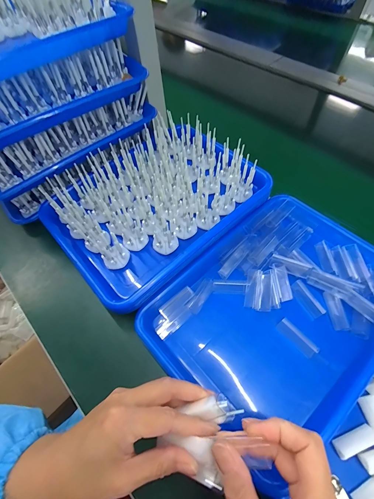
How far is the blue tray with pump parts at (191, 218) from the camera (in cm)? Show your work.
Opposite edges: (85, 280), (243, 147)
Physical span ≈ 34.7 cm
Apparent span = sqrt((243 - 85)^2 + (280 - 147)^2) = 207 px
Focal length ≈ 250 px
Depth = focal length * physical span / apparent span = 250 * 34.7 / 207 = 41.9 cm
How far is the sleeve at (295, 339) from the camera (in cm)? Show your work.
Opposite edges: (279, 321), (315, 354)
Physical span ≈ 6.4 cm
Apparent span = sqrt((315 - 279)^2 + (354 - 321)^2) = 49 px
Depth = focal length * physical span / apparent span = 250 * 6.4 / 49 = 32.7 cm
